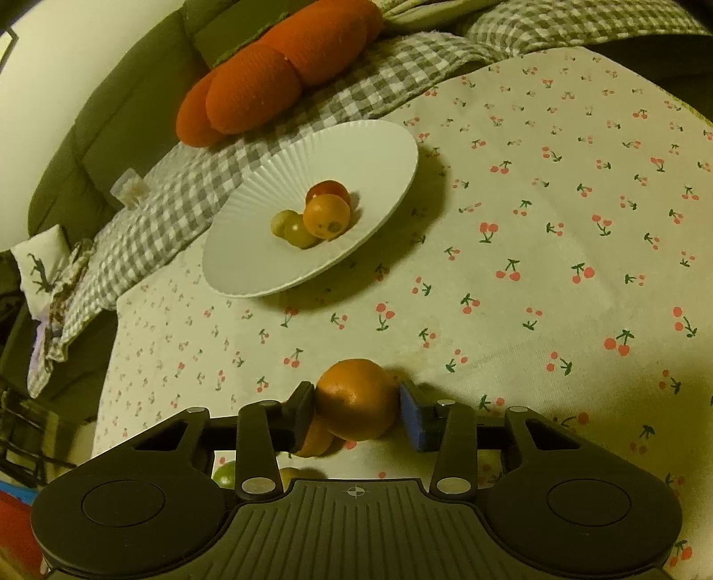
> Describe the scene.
A black two-jawed gripper is over a table covered with a pale, cherry-print cloth, with a round orange fruit between its jaws. Beyond it is a white bowl with a few small round fruits in it. A green sofa with checked fabric and an orange, pumpkin-like cushion is in the background.
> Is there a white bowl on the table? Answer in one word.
Yes
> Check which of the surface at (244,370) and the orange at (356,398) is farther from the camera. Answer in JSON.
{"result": "surface at (244,370)"}
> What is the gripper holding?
The gripper has a round orange fruit between its jaws.
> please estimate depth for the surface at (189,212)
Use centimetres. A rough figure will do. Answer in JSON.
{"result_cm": 41}
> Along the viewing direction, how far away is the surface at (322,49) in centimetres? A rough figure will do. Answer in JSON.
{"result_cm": 30}
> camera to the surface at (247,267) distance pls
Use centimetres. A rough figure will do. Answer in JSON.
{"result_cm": 27}
